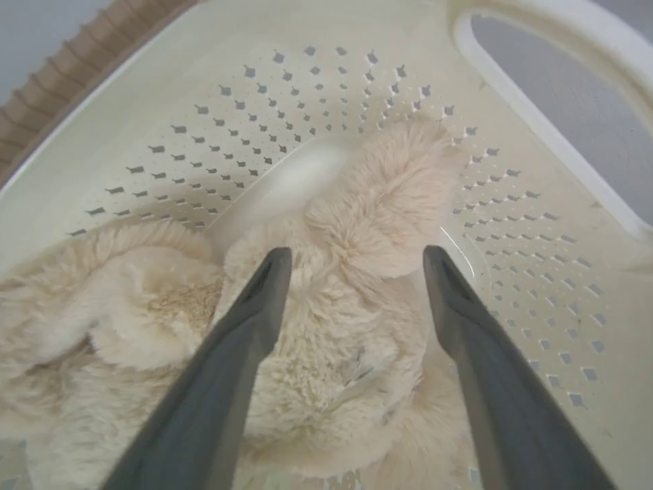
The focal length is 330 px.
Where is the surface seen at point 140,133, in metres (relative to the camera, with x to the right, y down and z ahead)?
(-0.077, -0.047, 0.144)

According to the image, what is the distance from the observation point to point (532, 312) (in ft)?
0.58

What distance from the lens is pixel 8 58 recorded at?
6.54 inches

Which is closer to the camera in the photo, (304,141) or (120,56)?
(120,56)

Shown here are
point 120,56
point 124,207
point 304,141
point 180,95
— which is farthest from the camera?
point 304,141

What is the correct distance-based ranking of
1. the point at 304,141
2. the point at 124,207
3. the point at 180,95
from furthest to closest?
1. the point at 304,141
2. the point at 124,207
3. the point at 180,95

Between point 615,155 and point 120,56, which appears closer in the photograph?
point 120,56

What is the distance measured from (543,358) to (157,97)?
0.22 meters

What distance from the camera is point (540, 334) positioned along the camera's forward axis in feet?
0.56

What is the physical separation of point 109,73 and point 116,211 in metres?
0.07

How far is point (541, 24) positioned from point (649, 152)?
0.797 ft

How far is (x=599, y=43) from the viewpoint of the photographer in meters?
0.07

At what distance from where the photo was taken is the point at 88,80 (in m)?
0.11

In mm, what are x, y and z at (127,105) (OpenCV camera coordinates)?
(-74, -52, 129)

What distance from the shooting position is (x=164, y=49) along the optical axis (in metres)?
0.12

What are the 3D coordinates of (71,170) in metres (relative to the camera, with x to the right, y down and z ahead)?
(-0.100, -0.029, 0.138)

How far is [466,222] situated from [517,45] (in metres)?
0.15

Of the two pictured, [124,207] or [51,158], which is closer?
[51,158]

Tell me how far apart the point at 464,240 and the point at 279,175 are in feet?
0.43

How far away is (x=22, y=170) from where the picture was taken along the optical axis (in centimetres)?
12.6

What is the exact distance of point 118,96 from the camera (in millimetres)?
124

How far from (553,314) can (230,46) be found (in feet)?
0.63

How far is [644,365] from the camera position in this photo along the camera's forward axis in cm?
11.4
